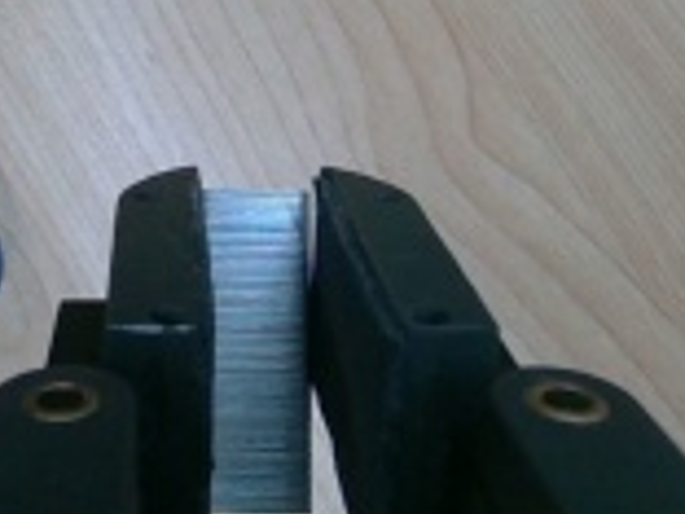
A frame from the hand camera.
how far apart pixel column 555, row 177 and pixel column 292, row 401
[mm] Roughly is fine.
Around 150 mm, point to point.

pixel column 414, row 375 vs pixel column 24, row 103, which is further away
Pixel column 24, row 103 is farther.

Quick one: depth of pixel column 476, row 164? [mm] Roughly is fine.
Its depth is about 234 mm.

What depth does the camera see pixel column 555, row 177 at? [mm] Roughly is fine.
Roughly 237 mm from the viewpoint.

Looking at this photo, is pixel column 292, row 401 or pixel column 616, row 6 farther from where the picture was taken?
The more distant is pixel column 616, row 6.

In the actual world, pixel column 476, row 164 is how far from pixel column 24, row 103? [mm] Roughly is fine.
Approximately 110 mm.

